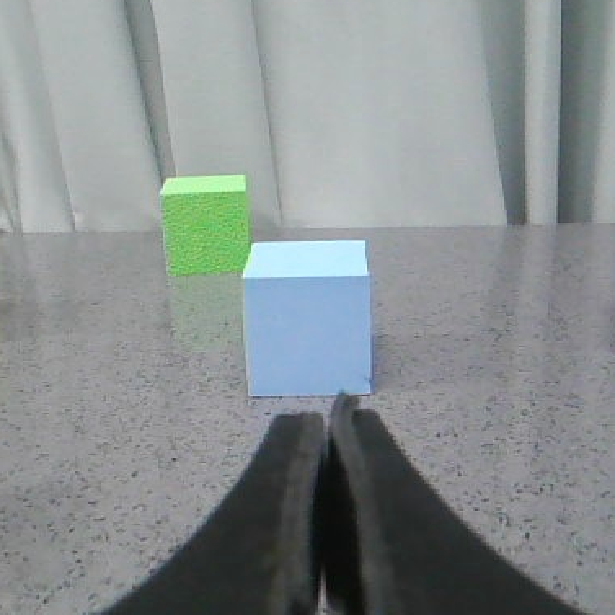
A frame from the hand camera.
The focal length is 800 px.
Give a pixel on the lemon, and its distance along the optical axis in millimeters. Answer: This photo doesn't show any lemon.
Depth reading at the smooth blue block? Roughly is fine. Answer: Roughly 373 mm
